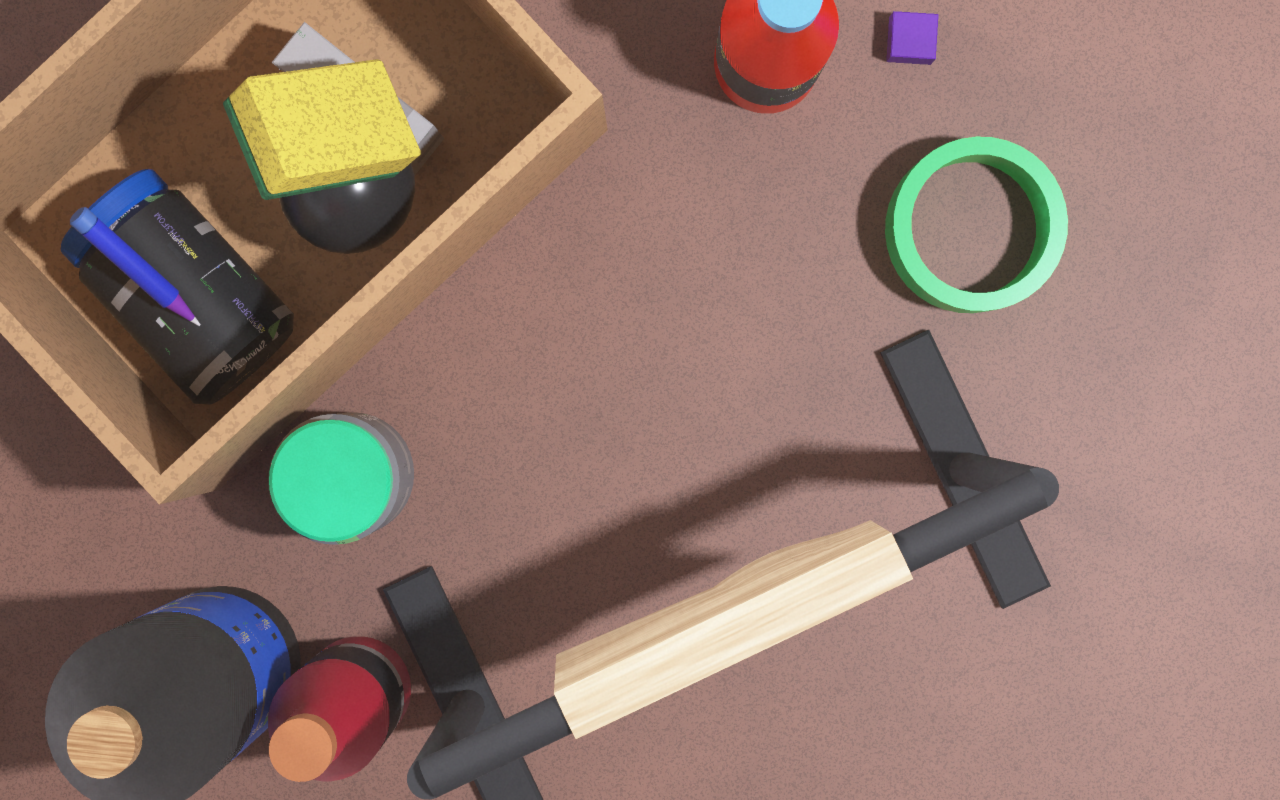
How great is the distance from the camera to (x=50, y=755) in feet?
4.542

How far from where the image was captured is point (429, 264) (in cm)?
125.0

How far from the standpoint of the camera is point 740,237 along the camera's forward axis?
138.1 centimetres

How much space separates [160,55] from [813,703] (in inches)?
20.12

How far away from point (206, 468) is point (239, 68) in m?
0.261

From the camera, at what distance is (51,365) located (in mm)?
1213

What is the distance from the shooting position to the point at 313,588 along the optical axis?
1.383 meters

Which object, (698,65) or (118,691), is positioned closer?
(118,691)

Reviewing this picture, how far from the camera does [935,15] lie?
1355 millimetres

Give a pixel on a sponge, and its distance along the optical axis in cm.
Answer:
(321, 128), 120.4 cm

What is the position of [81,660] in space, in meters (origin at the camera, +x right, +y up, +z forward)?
(-0.261, -0.122, 1.140)

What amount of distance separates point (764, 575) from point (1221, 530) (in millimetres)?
352

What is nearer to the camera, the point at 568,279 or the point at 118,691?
the point at 118,691

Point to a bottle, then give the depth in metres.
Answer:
[337,710], 1.205 metres

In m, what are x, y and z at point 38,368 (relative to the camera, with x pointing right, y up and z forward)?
(-0.299, 0.016, 1.213)

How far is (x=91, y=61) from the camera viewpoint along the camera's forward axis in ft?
4.045

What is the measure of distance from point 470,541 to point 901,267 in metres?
0.287

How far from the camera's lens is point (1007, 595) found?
1.370 m
